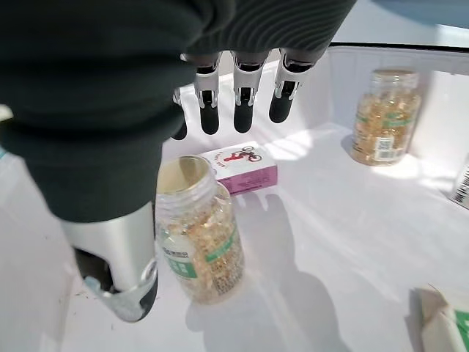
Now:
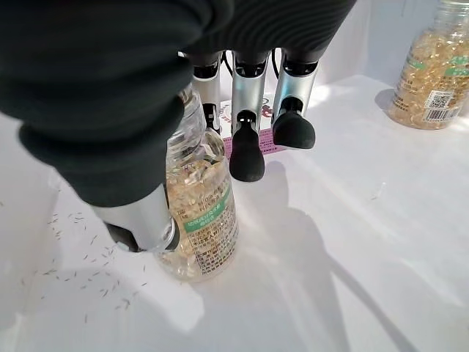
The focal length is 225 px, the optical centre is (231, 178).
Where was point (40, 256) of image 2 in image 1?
[72, 281]
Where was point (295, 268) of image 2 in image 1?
[274, 278]
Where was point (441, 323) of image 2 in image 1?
[381, 313]
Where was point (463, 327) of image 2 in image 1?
[398, 315]
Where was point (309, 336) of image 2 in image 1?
[283, 328]
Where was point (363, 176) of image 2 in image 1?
[328, 206]
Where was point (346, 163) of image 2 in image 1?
[315, 196]
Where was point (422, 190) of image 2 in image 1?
[373, 214]
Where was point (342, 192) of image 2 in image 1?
[312, 219]
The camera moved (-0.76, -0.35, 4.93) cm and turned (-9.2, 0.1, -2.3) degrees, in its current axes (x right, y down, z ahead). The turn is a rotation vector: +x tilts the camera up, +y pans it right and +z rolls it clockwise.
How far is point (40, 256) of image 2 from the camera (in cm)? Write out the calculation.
In image 1: (72, 281)
Lens distortion: small
Without the rotation = (72, 281) rotated by (9.2, -0.1, 2.3) degrees = (77, 234)
Shift in x = 77 - 40 = 37 px
Pixels from centre = 77 - 231 = -154 px
Depth = (focal length * move right - pixels from centre * move ahead) / shift = (225 * (-0.76) - (-154) * 4.93) / 37 = (-171 - (-759.22)) / 37 = 588.22 / 37 = 15.9 cm
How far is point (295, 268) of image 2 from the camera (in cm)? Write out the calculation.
In image 1: (274, 278)
Lens distortion: small
Without the rotation = (274, 278) rotated by (9.2, -0.1, 2.3) degrees = (268, 239)
Shift in y = 239 - 268 = -29 px
Pixels from centre = 239 - 178 = 61 px
Depth = (focal length * move down - pixels from centre * move ahead) / shift = (225 * (-0.35) - 61 * 4.93) / (-29) = (-78.75 - 300.73) / (-29) = -379.48 / (-29) = 13.1 cm
